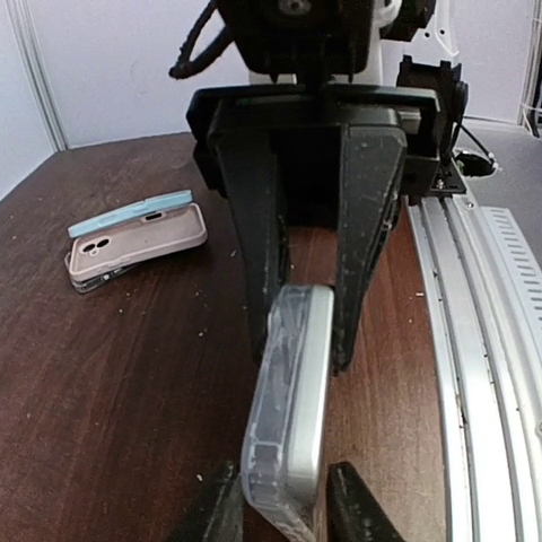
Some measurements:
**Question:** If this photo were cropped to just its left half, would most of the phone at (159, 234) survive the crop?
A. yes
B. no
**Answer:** A.

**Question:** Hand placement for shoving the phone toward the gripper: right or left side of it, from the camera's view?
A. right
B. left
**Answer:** B.

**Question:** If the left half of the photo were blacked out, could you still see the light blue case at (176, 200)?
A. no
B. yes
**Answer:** A.

